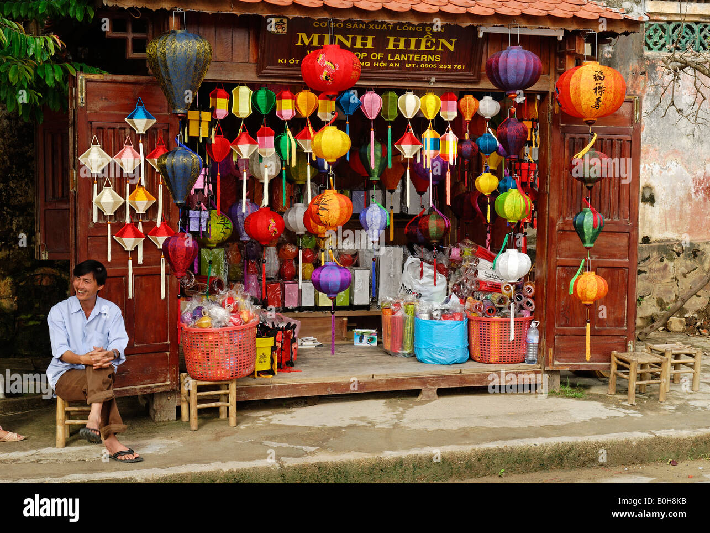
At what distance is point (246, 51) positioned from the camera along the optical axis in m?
6.78

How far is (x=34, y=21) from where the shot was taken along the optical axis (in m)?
7.85

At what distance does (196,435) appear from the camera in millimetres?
6445

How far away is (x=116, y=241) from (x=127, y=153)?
2.50 feet

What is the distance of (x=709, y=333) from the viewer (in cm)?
1093

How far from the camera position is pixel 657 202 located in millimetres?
10556

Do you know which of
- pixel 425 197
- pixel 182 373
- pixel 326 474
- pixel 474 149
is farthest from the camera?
pixel 425 197

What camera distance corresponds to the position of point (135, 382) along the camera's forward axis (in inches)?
263

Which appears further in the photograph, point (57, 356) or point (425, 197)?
point (425, 197)

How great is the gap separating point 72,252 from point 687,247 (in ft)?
27.1

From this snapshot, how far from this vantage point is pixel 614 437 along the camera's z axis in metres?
6.47

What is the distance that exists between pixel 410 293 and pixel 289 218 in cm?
167

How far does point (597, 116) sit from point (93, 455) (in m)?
5.17

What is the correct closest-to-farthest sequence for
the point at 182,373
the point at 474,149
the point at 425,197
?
the point at 182,373 → the point at 474,149 → the point at 425,197

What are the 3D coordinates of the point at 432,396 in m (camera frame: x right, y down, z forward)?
(0.79, 1.31, 7.68)

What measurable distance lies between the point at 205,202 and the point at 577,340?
4403 millimetres

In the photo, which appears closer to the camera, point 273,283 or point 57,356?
point 57,356

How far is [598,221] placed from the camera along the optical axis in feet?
23.8

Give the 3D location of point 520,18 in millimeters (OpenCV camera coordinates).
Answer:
(1510, -2266, 6954)

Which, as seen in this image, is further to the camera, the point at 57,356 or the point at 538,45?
the point at 538,45

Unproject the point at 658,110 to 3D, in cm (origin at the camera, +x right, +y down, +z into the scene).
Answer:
(417, -214, 1045)

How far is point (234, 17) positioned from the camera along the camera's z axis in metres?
6.68

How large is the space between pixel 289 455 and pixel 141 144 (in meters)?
2.93
